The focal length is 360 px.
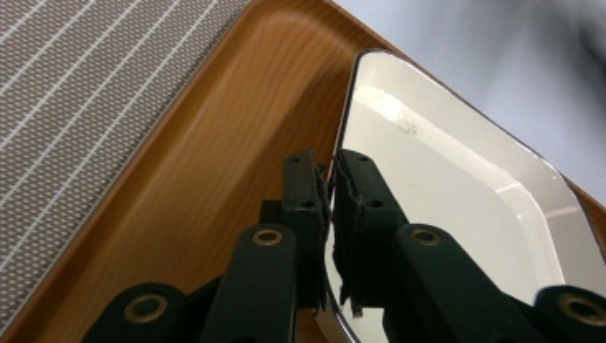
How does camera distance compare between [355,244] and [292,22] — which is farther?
[292,22]

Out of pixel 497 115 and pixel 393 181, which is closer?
pixel 393 181

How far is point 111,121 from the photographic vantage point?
141mm

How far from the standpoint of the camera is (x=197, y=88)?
146mm

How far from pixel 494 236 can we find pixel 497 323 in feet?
0.538

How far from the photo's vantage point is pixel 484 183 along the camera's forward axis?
203 mm

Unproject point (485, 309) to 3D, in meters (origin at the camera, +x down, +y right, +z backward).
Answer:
(0.020, 0.026, -0.053)

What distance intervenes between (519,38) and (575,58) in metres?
0.059

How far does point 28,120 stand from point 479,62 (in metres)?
0.245

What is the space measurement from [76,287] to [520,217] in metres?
0.217

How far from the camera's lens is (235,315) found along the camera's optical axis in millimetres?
52

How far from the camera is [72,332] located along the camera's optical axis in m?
0.118

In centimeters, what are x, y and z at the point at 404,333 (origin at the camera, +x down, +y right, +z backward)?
(3.0, 1.9, -6.7)

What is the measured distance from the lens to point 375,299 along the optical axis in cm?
7.7

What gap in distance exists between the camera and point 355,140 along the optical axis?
17.9 centimetres

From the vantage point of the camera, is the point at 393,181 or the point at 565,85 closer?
the point at 393,181

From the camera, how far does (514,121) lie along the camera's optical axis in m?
0.233

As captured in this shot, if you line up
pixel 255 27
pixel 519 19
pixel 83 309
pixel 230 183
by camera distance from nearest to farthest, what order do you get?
pixel 83 309, pixel 230 183, pixel 255 27, pixel 519 19

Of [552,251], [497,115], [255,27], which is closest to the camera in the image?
[255,27]

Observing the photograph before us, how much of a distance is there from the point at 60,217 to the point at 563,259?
24.3 cm

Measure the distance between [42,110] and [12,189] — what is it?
0.103ft

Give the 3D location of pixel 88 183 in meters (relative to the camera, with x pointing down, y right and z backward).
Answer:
(0.004, -0.081, -0.133)

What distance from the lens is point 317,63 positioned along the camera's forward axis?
0.182 meters
